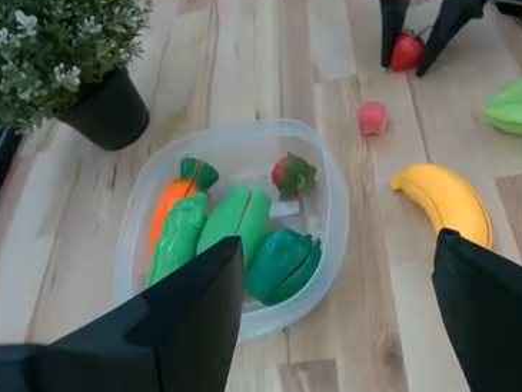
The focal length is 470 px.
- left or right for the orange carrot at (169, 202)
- left
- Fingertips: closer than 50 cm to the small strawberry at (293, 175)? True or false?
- true
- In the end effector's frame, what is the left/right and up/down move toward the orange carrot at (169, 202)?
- 10.7 cm to the left and 9.0 cm down
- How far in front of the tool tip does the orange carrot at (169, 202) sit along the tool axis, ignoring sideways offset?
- 23.8 cm
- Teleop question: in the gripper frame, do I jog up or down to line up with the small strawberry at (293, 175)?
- down
